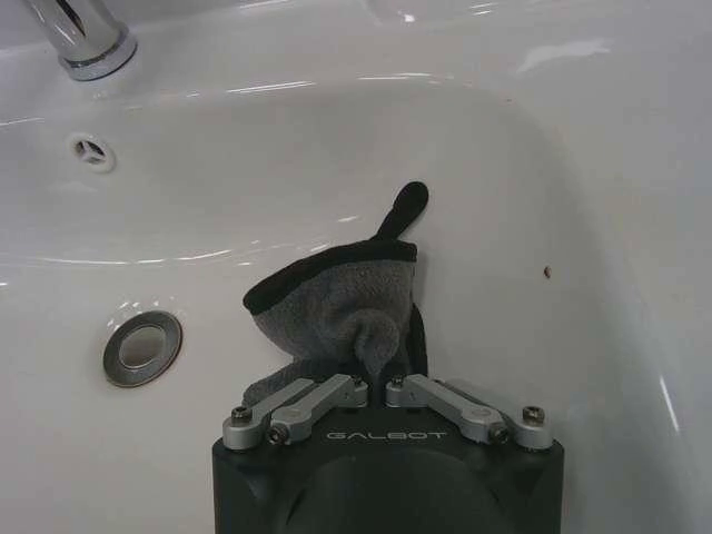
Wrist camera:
Of point (77, 294) and point (661, 87), which one is farther from the camera?
Point (77, 294).
Please verify whether the lens is less than 13 in from point (615, 96).
Yes.
Is point (156, 514) further away from the camera than point (178, 278)?
No.
